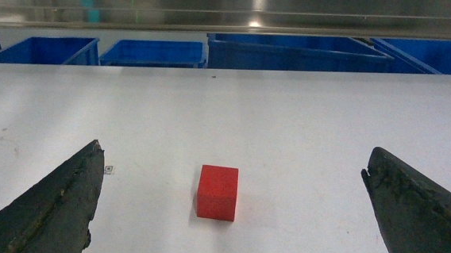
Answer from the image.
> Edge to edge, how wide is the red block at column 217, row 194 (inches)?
about 1.3 inches
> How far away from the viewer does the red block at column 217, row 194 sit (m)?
about 0.281 metres
